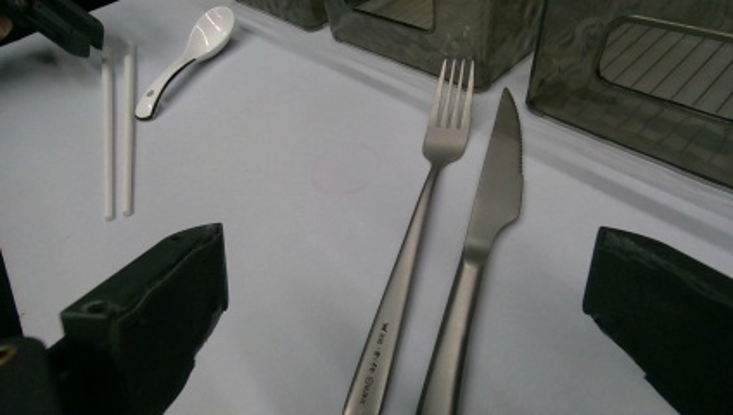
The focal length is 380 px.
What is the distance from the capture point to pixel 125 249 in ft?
0.656

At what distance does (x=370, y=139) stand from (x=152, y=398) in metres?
0.181

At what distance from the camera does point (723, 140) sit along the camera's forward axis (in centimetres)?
15.7

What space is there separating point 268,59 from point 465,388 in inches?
11.02

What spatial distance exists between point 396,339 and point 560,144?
134mm

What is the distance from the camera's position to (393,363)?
0.460 feet

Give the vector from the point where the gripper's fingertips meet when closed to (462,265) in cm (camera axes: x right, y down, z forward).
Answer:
(3.2, 1.8, 4.7)

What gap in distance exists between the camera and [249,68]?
0.304 meters

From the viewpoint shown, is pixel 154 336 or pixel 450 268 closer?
pixel 154 336

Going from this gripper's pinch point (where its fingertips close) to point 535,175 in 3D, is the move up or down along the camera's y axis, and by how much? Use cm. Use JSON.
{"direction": "up", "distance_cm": 2.2}

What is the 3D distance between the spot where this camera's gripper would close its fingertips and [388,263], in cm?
5.9

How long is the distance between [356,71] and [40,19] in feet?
0.846

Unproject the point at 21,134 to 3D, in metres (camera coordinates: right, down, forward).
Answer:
(-0.275, -0.059, 0.299)

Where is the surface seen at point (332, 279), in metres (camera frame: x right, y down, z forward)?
(-0.015, 0.032, 0.168)

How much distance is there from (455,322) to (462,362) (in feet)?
0.049

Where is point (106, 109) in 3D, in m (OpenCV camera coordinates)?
(-0.208, -0.078, 0.299)

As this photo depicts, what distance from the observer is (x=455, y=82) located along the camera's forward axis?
0.784 feet

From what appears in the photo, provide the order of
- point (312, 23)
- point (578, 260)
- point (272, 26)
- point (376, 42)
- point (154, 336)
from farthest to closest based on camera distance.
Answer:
1. point (272, 26)
2. point (312, 23)
3. point (376, 42)
4. point (578, 260)
5. point (154, 336)

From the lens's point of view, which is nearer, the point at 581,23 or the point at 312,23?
the point at 581,23

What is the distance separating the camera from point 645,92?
0.552 ft

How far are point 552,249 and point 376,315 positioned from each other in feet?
0.260

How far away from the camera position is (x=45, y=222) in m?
0.226

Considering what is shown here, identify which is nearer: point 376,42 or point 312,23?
point 376,42

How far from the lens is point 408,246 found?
0.170 metres

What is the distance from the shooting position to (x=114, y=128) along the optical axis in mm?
281

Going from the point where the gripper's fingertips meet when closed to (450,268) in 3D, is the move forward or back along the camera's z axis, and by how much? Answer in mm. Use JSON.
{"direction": "forward", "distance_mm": 49}

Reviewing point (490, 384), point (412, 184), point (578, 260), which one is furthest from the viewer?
point (412, 184)
